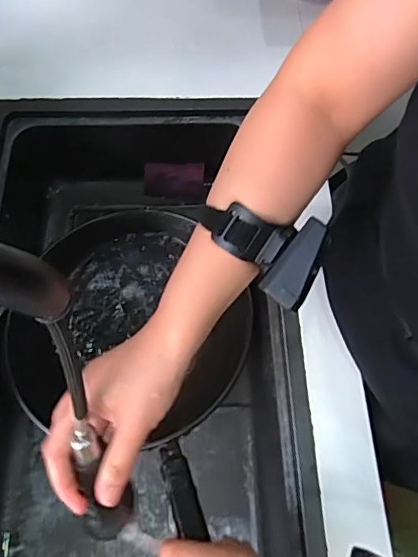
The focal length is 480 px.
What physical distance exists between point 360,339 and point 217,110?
0.379 meters

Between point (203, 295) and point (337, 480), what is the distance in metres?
0.301

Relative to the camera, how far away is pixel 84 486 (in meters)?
0.424

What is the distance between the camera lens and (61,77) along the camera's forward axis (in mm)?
685

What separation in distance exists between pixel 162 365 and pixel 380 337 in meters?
0.193

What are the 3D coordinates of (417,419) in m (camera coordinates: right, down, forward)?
(0.177, 0.109, 0.465)

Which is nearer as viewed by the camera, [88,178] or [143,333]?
[143,333]

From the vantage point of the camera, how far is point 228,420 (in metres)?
0.778

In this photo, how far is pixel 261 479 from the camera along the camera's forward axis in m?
0.736

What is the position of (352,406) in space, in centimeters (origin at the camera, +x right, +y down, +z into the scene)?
(15.7, 12.7, 59.8)

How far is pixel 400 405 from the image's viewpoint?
0.480m

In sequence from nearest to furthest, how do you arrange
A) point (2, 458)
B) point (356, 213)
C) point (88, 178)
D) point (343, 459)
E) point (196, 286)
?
point (196, 286)
point (356, 213)
point (343, 459)
point (2, 458)
point (88, 178)

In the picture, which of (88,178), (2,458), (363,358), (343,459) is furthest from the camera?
(88,178)

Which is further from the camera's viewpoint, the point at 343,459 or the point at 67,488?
the point at 343,459

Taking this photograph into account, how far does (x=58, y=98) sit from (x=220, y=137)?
0.251 meters

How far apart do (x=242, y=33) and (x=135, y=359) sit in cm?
56.2

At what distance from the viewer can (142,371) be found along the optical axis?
0.400 metres

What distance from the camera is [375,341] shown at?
465mm

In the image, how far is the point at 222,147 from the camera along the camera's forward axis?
2.457ft

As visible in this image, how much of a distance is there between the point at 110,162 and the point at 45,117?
0.467 feet

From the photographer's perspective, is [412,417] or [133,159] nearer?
[412,417]

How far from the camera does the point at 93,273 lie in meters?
0.782

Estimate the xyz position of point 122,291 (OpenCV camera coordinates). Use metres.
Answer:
(-0.133, 0.009, 0.780)
